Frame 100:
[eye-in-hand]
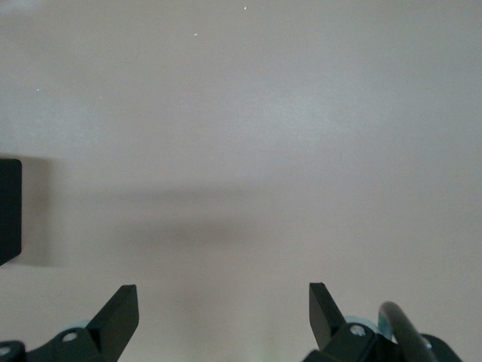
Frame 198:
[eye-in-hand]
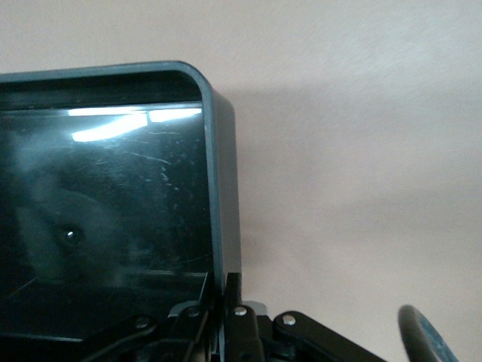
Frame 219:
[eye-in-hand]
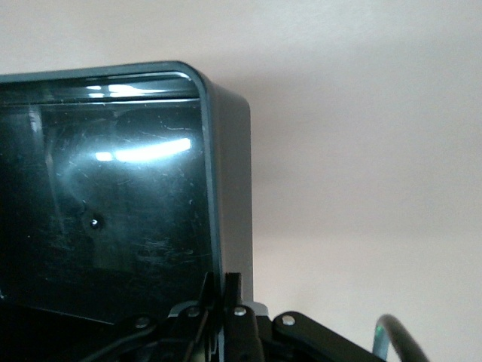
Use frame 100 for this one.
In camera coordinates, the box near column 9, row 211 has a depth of 61.8 centimetres.
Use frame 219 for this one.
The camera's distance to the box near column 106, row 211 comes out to 27.9 centimetres.
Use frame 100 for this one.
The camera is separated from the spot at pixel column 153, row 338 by 69.1 centimetres.
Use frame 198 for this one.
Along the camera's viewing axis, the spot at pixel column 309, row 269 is 26.8 centimetres out.
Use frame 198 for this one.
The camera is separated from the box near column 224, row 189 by 13.2 centimetres.
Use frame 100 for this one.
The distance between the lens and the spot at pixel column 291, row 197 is 63.2 centimetres.
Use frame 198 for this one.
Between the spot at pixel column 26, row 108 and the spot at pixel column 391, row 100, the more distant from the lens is the spot at pixel column 391, row 100.
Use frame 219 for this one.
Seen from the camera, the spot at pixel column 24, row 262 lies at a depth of 32.5 centimetres.
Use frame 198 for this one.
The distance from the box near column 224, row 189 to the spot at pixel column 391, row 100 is 17.4 centimetres.
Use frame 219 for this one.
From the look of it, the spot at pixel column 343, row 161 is 40.6 centimetres from the camera.
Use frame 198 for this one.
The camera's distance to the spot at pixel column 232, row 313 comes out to 11.5 centimetres.
